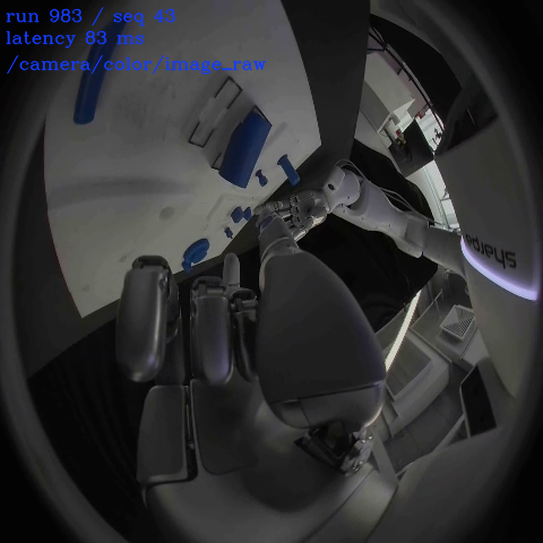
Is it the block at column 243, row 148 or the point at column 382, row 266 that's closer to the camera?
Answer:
block at column 243, row 148
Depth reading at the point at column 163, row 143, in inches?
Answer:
3.8
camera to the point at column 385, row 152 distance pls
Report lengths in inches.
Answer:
39.5
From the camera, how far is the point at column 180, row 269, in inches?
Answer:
13.7
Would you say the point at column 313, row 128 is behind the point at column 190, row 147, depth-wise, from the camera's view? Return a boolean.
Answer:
True
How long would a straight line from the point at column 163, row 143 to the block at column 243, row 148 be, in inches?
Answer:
2.9
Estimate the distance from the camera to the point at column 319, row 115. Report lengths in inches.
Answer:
7.7
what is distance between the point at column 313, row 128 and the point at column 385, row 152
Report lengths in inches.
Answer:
57.3
